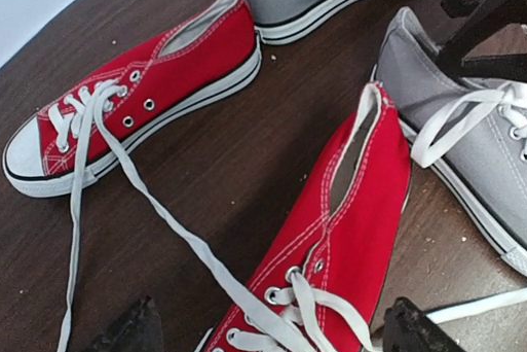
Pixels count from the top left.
Question: Which horizontal side of the grey shoe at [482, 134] does the robot's hand occupy in the photo?
Answer: left

Question: To place the grey shoe at the red sneaker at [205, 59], would a person move it down or up in the picture?
Answer: up

Question: Which horizontal direction does the red sneaker take toward the grey shoe in this image, right or left?
Answer: right

